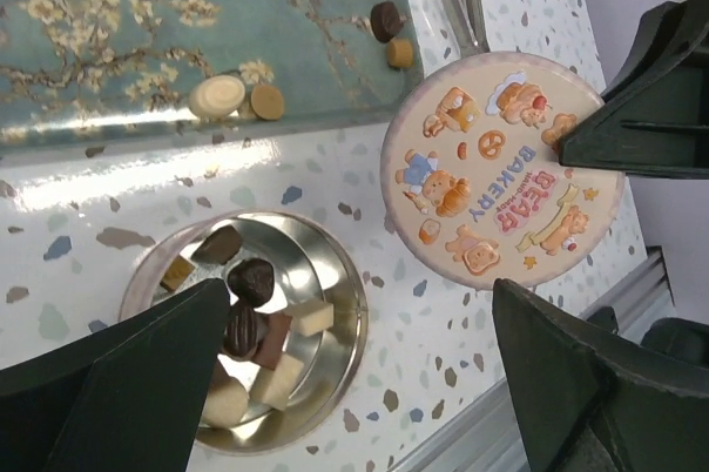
Is the arm lined up on the tray at [254, 2], give or take 4 cm? Format: JSON
=> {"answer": false}
Distance, please: fingertips to the embossed tin lid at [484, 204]. Report lengths in centimetres. Format: JSON
=> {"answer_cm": 12.3}
Camera-to-tray at [254, 2] range (centimetres)? Format: JSON
=> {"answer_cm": 33.4}
